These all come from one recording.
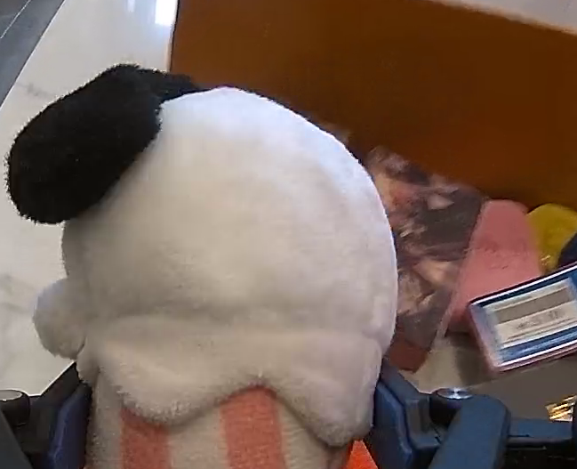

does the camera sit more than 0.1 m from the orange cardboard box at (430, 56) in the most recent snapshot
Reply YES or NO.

YES

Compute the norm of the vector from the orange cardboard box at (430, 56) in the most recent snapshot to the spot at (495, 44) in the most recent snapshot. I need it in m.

0.030

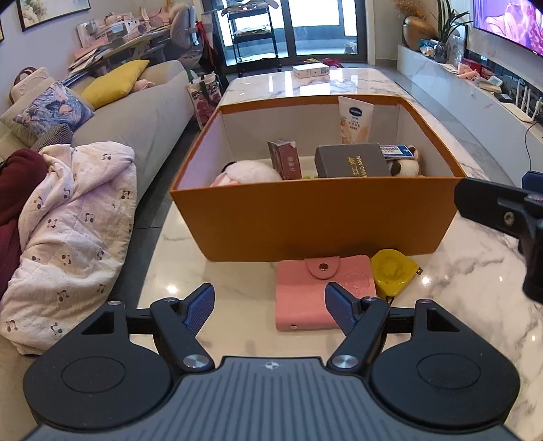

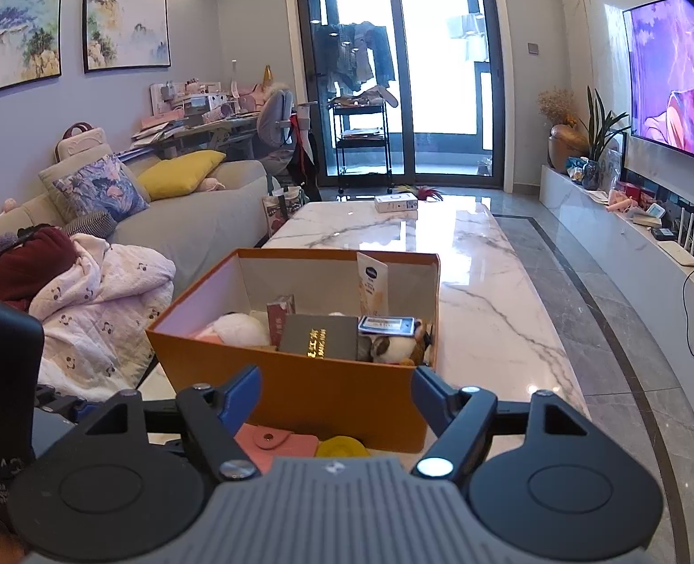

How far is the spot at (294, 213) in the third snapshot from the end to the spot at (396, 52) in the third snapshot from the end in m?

0.197

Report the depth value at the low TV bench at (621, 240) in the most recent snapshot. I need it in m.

1.148

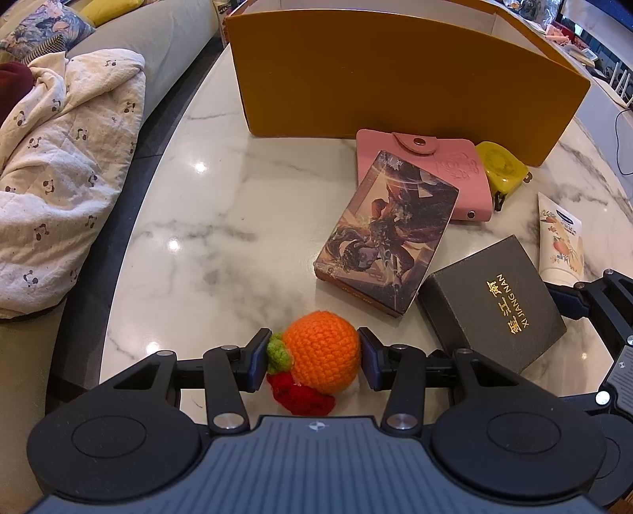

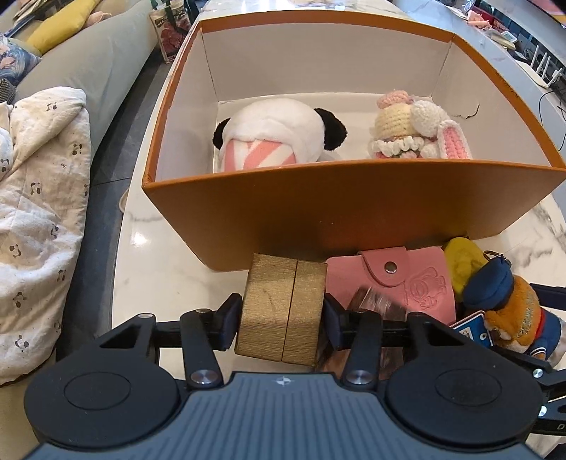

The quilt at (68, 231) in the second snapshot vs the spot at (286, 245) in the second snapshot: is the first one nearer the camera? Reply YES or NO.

NO

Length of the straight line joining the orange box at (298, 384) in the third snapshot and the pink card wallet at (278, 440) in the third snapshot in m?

0.070

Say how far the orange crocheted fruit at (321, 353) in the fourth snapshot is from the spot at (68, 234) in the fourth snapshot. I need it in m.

0.563

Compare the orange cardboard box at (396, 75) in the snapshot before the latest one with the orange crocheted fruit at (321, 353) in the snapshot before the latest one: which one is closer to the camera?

orange crocheted fruit

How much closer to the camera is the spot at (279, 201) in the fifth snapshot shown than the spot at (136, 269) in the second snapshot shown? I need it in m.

0.703

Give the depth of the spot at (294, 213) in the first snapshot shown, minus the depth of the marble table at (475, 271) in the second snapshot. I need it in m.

-0.131

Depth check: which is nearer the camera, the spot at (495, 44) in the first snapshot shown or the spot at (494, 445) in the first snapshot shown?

spot at (494, 445) in the first snapshot shown

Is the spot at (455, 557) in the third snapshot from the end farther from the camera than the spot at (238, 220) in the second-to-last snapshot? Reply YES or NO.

NO

